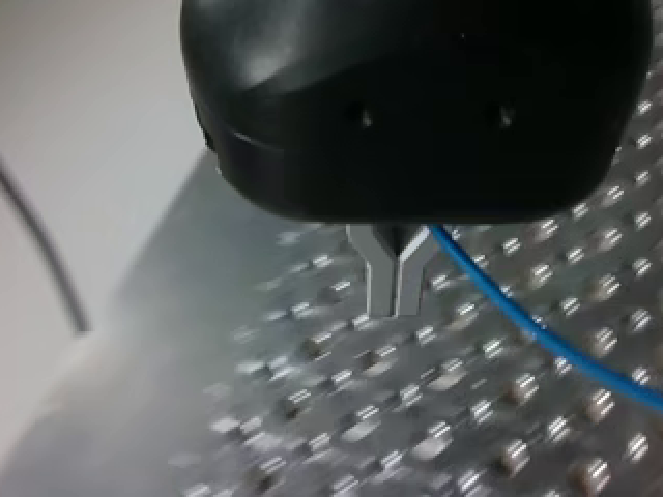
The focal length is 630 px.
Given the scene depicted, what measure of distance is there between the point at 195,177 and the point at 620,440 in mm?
173

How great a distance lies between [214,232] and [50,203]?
0.086 metres

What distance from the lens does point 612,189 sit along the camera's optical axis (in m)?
0.221

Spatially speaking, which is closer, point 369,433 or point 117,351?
point 369,433

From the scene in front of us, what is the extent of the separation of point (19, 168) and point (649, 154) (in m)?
0.260

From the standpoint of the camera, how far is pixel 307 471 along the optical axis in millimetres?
167

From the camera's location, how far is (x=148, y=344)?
0.652ft

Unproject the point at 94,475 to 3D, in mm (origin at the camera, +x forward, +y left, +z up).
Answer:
(173, 65, -62)

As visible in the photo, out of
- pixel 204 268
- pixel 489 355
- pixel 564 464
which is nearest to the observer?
pixel 564 464

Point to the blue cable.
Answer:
[566, 351]

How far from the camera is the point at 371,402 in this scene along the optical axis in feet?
0.585

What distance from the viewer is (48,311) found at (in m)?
0.230

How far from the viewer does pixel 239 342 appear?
7.71 inches

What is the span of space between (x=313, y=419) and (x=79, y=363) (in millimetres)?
77

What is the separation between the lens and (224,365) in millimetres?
191

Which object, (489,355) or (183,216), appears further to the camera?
(183,216)

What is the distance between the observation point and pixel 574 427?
0.167 m

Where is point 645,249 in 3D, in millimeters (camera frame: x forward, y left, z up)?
(203, -102, 0)
